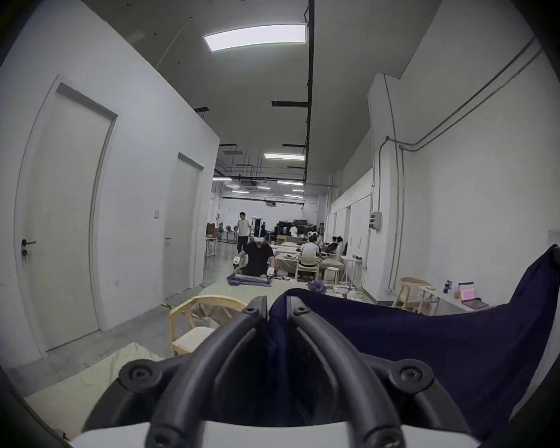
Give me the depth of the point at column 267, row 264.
The camera is 3.08m from the point at column 267, row 264.
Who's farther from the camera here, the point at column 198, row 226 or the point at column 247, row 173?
The point at column 247, row 173 lies farther out.
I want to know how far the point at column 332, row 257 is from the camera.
Looks like 6.03m.
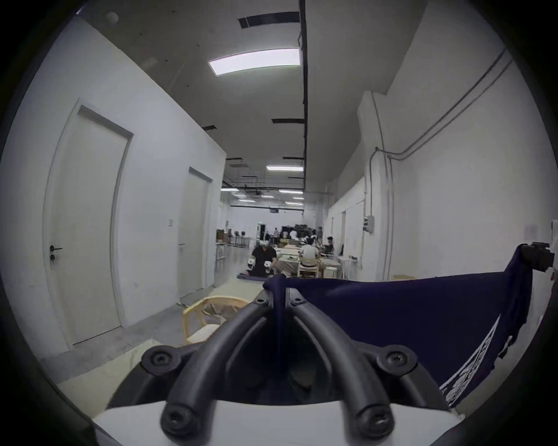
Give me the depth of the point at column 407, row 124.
The camera is 2.46m from the point at column 407, row 124.
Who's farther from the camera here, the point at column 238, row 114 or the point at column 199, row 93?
The point at column 238, row 114 lies farther out.
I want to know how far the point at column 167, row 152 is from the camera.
Looks like 1.79m.
